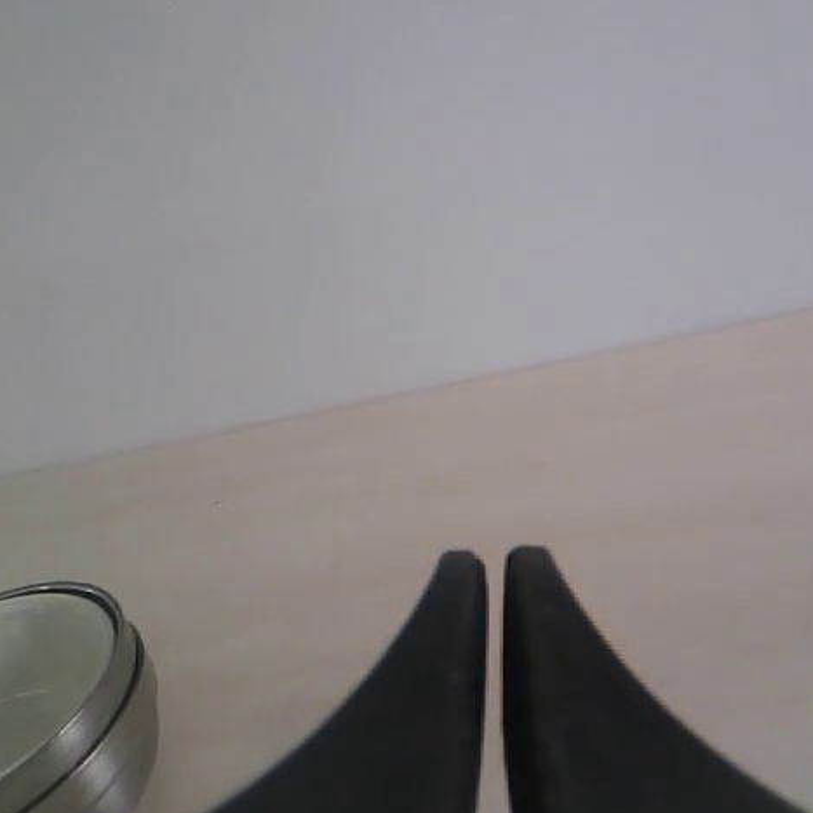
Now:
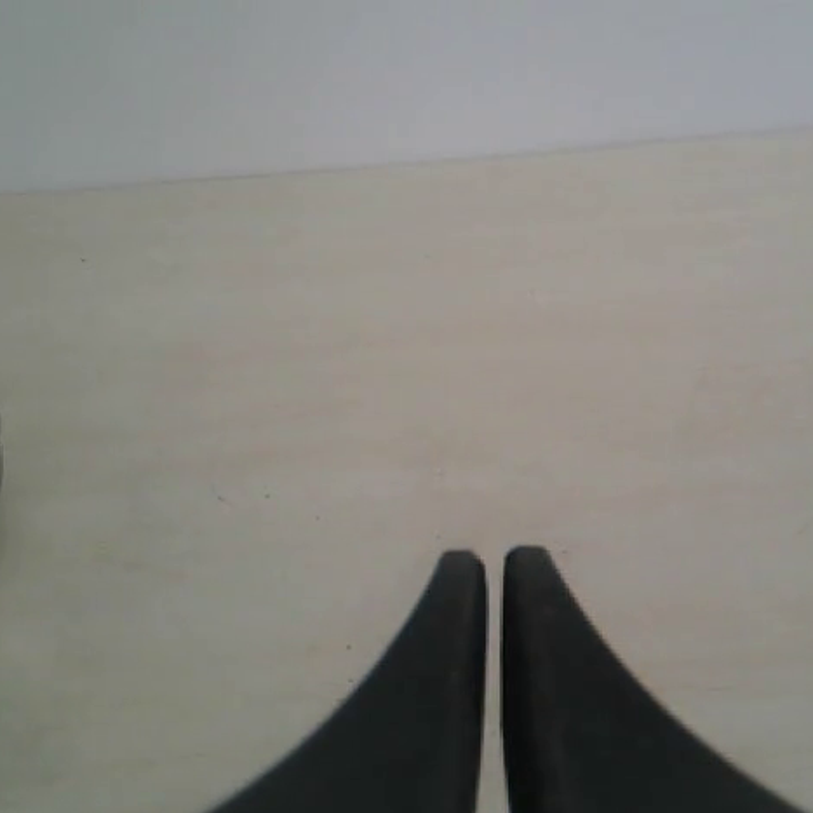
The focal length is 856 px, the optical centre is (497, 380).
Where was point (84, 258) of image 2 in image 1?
[221, 502]
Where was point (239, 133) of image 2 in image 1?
[350, 369]
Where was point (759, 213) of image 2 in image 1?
out of view
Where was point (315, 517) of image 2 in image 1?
hidden
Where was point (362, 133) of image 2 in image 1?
[460, 354]
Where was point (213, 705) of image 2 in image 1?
out of view
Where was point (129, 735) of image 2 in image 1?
out of view
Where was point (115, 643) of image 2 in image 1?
out of view
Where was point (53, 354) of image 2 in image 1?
[198, 600]
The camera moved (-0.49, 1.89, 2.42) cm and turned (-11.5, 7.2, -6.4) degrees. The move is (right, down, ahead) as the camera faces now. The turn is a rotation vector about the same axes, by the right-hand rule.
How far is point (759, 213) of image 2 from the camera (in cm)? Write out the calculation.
Match in image 1: out of view, so can't triangulate
Depth by eye ≈ 56.7 cm
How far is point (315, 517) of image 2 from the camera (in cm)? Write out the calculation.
Match in image 1: hidden, so can't triangulate
Depth by eye ≈ 36.1 cm
